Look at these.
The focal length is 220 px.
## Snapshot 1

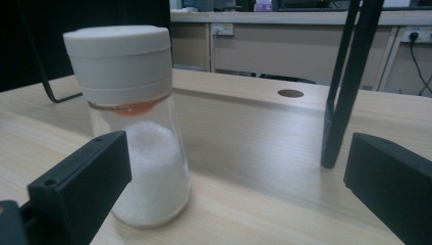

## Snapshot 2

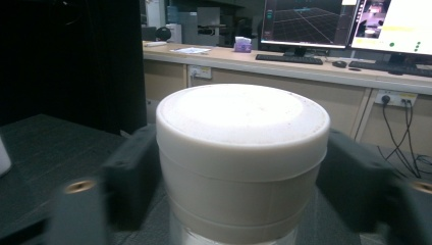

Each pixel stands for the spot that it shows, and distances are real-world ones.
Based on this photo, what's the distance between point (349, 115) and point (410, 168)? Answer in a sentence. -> The distance separating point (349, 115) and point (410, 168) is roughly 45.7 cm.
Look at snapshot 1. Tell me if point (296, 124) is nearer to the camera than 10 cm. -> No
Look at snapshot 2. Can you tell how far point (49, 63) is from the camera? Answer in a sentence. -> The camera is separated from point (49, 63) by 126.5 cm.
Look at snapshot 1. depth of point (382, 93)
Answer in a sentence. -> By my estimate, point (382, 93) is 44.2 cm from the camera.
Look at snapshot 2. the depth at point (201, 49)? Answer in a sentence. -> Relative to the camera, point (201, 49) sits at a depth of 192.5 cm.
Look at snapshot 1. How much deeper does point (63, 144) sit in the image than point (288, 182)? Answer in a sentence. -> The front-to-back separation from point (288, 182) back to point (63, 144) is 6.5 cm.
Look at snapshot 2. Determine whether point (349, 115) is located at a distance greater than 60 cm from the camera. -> Yes
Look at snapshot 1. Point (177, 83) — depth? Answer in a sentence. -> From where the picture was taken, point (177, 83) is about 52.6 cm away.
